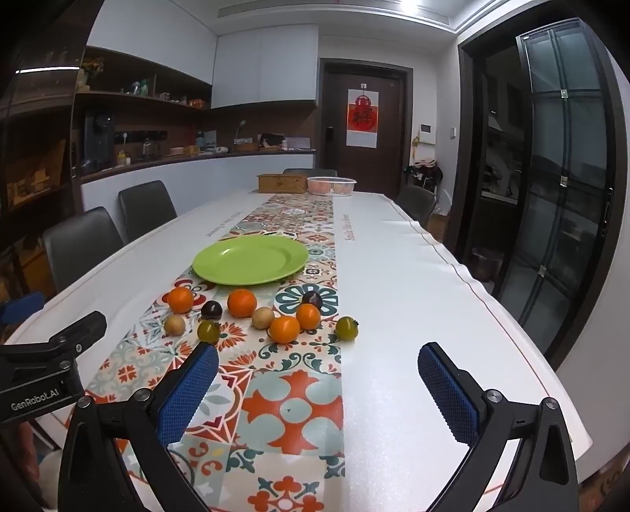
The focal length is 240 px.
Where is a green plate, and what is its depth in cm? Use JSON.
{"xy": [246, 260], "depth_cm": 45.5}
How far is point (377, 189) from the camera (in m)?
2.548
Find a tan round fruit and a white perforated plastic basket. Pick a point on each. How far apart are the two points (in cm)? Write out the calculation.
Tan round fruit: at (263, 317), depth: about 28.3 cm
White perforated plastic basket: at (320, 185), depth: about 118.9 cm
Offset across the image: about 49.8 cm
Depth offset = 118.9 - 28.3 = 90.6 cm
Total distance = sqrt(offset across the image^2 + depth offset^2) = sqrt(49.8^2 + 90.6^2) = 103.4 cm
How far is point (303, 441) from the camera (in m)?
0.165
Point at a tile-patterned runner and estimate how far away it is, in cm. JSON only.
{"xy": [261, 445], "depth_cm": 15.8}
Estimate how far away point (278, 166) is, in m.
2.062
